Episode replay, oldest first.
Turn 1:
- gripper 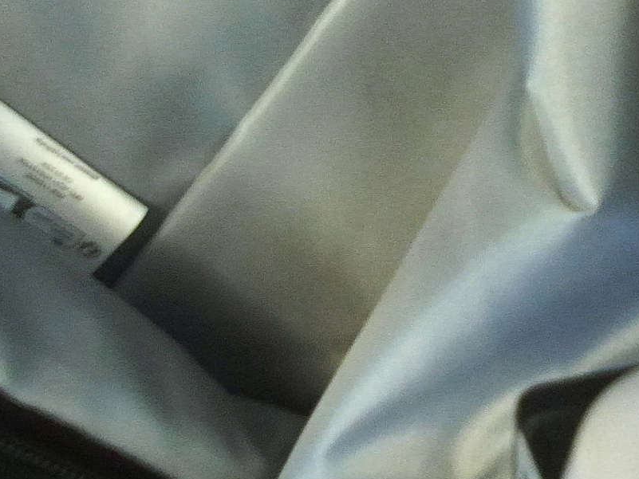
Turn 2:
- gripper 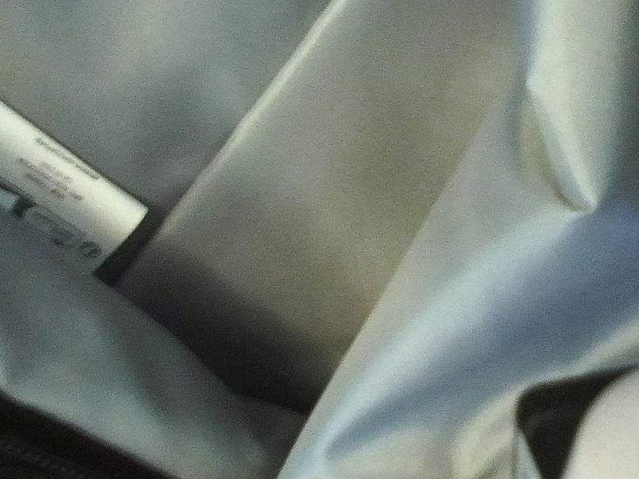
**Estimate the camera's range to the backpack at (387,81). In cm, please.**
23.3

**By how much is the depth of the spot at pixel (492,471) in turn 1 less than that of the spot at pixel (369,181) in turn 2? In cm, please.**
8.7

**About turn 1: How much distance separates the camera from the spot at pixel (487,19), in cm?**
22.9

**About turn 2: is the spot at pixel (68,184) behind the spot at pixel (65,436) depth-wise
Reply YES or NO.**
YES.

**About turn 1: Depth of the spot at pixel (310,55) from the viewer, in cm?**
23.0

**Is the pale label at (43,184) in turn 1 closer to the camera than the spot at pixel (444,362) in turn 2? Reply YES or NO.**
NO.

